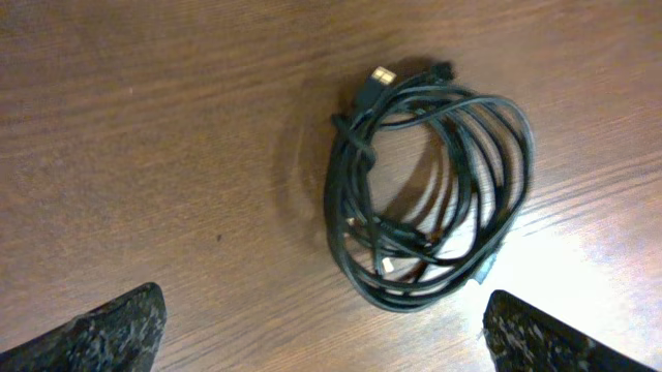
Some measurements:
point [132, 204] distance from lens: 21 centimeters
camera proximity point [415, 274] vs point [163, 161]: point [163, 161]
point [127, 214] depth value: 21 centimeters
